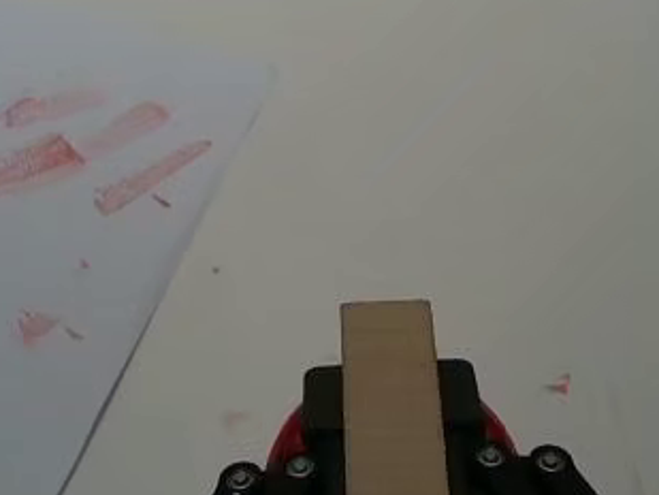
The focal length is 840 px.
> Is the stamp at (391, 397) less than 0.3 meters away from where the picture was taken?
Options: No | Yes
Yes
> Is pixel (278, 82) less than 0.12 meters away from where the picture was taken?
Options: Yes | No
No
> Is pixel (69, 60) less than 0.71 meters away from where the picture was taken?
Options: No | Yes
Yes
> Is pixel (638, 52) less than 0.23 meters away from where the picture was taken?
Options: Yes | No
No
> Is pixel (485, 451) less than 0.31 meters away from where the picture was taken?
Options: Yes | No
Yes
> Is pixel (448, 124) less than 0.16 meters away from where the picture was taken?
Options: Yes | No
No
